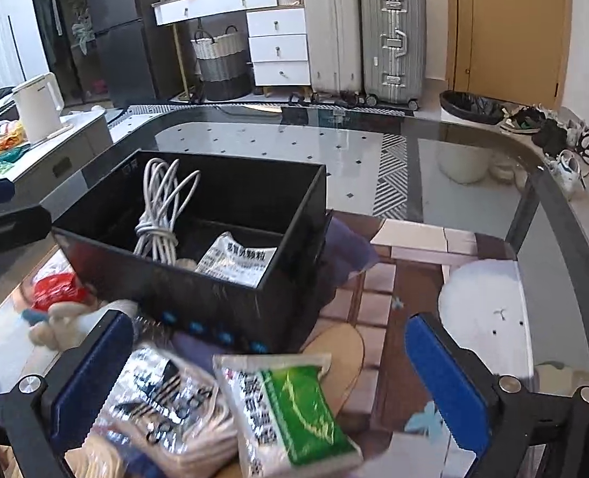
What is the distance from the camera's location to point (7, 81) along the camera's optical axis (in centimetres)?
209.8

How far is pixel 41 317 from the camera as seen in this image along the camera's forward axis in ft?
0.600

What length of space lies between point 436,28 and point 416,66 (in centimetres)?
56.8

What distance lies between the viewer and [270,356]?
0.185 metres

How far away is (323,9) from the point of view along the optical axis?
4.734 feet

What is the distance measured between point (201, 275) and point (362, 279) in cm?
13.2

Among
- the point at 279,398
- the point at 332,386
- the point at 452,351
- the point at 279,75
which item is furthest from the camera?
the point at 279,75

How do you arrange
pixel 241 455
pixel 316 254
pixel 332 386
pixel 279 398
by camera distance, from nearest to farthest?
1. pixel 241 455
2. pixel 279 398
3. pixel 332 386
4. pixel 316 254

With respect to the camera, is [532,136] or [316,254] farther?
[532,136]

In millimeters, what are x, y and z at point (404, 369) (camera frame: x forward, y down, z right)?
(188, 82, 69)

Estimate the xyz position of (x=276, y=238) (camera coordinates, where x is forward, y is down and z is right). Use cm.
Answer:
(27.5, 0.0, -1.5)

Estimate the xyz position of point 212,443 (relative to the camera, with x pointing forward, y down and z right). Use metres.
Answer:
(0.136, 0.101, -0.038)

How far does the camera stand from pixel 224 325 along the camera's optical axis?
0.594ft

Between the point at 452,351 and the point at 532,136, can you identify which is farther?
the point at 532,136

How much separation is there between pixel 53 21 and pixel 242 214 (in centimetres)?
306.8

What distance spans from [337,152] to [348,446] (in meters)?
0.367

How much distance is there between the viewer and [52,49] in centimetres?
195.9

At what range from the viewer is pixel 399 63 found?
1.519 metres

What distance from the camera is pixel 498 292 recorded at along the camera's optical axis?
8.78 inches

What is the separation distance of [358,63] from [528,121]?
1.026 m

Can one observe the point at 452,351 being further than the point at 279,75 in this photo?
No

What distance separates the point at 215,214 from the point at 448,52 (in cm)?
223.5

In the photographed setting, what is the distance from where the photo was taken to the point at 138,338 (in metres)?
0.187
